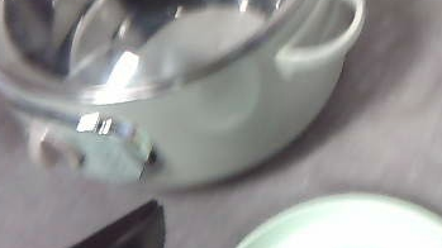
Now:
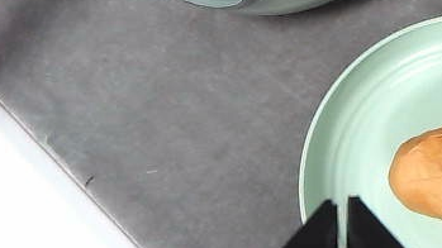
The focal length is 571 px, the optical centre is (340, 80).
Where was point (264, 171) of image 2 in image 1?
out of view
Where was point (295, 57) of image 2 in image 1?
[188, 230]
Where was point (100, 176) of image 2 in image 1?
out of view
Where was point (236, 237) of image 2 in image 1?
out of view
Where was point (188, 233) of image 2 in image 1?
out of view
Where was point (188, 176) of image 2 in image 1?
out of view
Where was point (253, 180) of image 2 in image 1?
out of view
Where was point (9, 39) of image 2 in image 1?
out of view
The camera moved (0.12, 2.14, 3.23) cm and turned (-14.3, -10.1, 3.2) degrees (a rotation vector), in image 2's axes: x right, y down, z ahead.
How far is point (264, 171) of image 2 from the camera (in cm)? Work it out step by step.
Match in image 1: out of view, so can't triangulate
Estimated depth: about 38.3 cm
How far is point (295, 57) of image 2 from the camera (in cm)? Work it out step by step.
Match in image 1: (188, 230)
Lens distortion: small
Corrected for the turn = (188, 230) rotated by (14.3, 10.1, -3.2) degrees = (300, 87)
Disparity in y = 87 - 57 = 30 px
Pixels from centre = 87 - 80 = 7 px
Depth = (focal length * move down - pixels from centre * move ahead) / disparity = (571 * 2.14 - 7 * 3.23) / 30 = (1221.94 - 22.61) / 30 = 1199.33 / 30 = 40.0 cm
